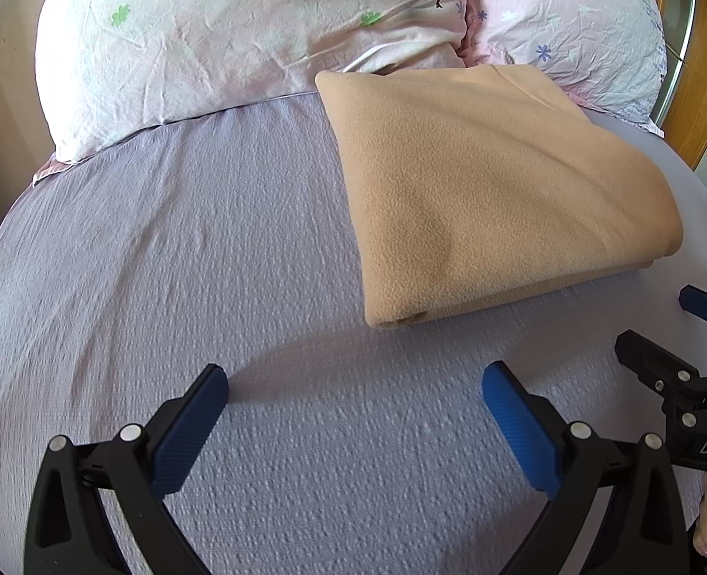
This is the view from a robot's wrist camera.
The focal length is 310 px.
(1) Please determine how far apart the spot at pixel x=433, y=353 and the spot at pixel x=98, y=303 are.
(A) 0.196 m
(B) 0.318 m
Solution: A
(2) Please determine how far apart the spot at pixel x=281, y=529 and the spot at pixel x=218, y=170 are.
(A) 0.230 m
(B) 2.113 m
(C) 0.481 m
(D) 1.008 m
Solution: A
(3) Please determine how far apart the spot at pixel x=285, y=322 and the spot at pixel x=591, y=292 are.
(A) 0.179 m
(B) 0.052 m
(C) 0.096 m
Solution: A
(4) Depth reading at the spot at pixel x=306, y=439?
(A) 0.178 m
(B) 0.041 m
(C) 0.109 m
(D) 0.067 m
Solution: C
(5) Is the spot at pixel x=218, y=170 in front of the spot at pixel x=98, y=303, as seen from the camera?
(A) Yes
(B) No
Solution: B
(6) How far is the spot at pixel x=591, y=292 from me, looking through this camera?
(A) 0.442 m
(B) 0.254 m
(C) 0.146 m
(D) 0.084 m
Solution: C
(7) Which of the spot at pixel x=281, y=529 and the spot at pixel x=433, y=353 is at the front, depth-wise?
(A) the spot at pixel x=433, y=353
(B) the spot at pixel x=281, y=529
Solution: B
